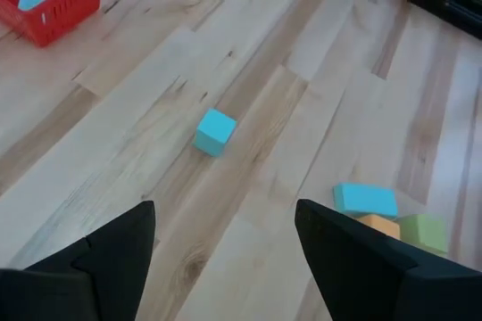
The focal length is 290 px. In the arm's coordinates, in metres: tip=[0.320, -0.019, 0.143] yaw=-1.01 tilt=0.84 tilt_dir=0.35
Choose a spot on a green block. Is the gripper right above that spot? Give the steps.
Green block: pixel (423, 231)
Where the gripper would land: (172, 265)
Error right in the image ≈ 0.229 m
Error up in the image ≈ 0.031 m
Image right, in the arm's axes = (cos(yaw), sin(yaw)) = (cos(-1.01), sin(-1.01)) = (0.532, -0.847)
Image up, in the arm's axes = (-sin(yaw), cos(yaw)) = (0.847, 0.532)
Move = error right × image right + error up × image up = 0.229 × (0.532, -0.847) + 0.031 × (0.847, 0.532) = (0.148, -0.177) m
Target = tip + move = (0.320, -0.019) + (0.148, -0.177) = (0.468, -0.196) m
Length of the move = √(0.148² + (-0.177)²) = 0.231 m
Lined up (within 0.02 m)? 0.231 ≥ 0.02, so no
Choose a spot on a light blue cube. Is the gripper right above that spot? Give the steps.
Light blue cube: pixel (217, 125)
Where the gripper would land: (172, 265)
Error right in the image ≈ 0.033 m
Error up in the image ≈ 0.122 m
Image right, in the arm's axes = (cos(yaw), sin(yaw)) = (cos(-1.01), sin(-1.01)) = (0.532, -0.847)
Image up, in the arm's axes = (-sin(yaw), cos(yaw)) = (0.847, 0.532)
Move = error right × image right + error up × image up = 0.033 × (0.532, -0.847) + 0.122 × (0.847, 0.532) = (0.121, 0.037) m
Target = tip + move = (0.320, -0.019) + (0.121, 0.037) = (0.441, 0.018) m
Length of the move = √(0.121² + 0.037²) = 0.127 m
Lined up (within 0.02 m)? 0.127 ≥ 0.02, so no
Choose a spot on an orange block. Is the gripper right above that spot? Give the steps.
Orange block: pixel (379, 221)
Where the gripper would land: (172, 265)
Error right in the image ≈ 0.184 m
Error up in the image ≈ 0.038 m
Image right, in the arm's axes = (cos(yaw), sin(yaw)) = (cos(-1.01), sin(-1.01)) = (0.532, -0.847)
Image up, in the arm's axes = (-sin(yaw), cos(yaw)) = (0.847, 0.532)
Move = error right × image right + error up × image up = 0.184 × (0.532, -0.847) + 0.038 × (0.847, 0.532) = (0.130, -0.136) m
Target = tip + move = (0.320, -0.019) + (0.130, -0.136) = (0.450, -0.155) m
Length of the move = √(0.130² + (-0.136)²) = 0.188 m
Lined up (within 0.02 m)? 0.188 ≥ 0.02, so no
